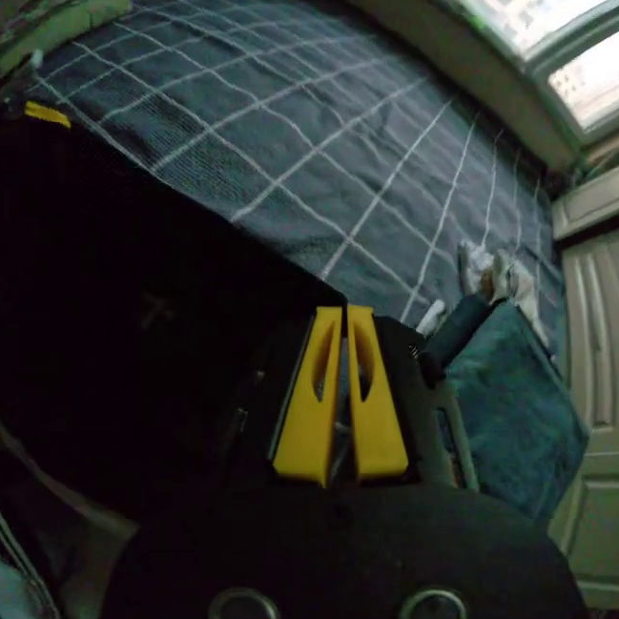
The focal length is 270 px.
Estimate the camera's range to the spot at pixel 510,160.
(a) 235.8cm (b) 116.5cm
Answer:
b
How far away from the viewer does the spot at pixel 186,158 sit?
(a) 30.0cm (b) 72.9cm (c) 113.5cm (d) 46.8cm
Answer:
d
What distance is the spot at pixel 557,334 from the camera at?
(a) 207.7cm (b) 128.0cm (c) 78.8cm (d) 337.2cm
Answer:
c
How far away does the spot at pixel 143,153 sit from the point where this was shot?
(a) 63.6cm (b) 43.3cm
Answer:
b
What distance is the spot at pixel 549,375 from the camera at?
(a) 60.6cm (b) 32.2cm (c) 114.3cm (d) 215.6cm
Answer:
b
